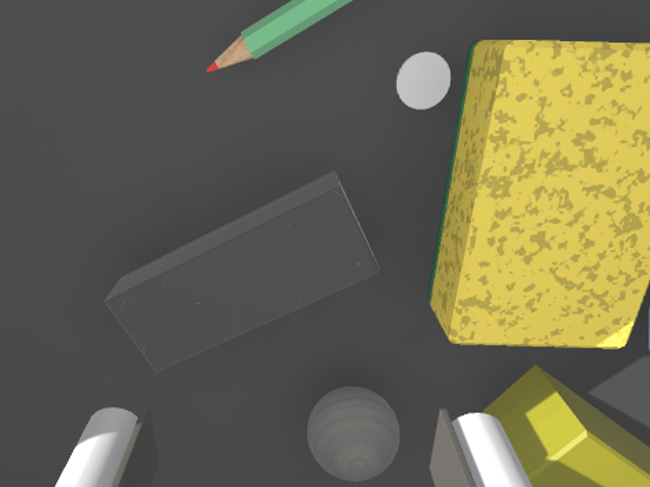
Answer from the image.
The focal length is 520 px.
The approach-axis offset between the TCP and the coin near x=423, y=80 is 0.12 m.
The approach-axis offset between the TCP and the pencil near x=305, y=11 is 0.12 m.
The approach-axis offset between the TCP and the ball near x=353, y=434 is 0.08 m.
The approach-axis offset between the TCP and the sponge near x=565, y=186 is 0.09 m.
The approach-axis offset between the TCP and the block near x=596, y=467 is 0.07 m.
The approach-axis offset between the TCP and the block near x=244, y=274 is 0.10 m.
